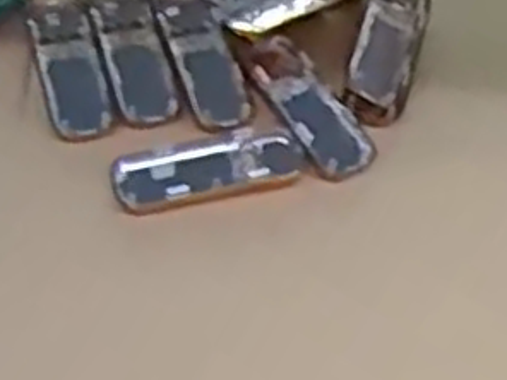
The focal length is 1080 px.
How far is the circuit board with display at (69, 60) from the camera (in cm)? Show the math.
Endpoints: (52, 0), (87, 140)
Real size ≈ 6.7 cm
Size in pixels = sqrt((87 - 52)^2 + (140 - 0)^2) = 144 px
Depth = focal length * real size / size in pixels = 1080 * 6.7 / 144 = 50.2 cm
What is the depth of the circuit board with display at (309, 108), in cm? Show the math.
Endpoints: (257, 40), (356, 174)
Real size ≈ 7.6 cm
Size in pixels = sqrt((356 - 257)^2 + (174 - 40)^2) = 167 px
Depth = focal length * real size / size in pixels = 1080 * 7.6 / 167 = 49.1 cm
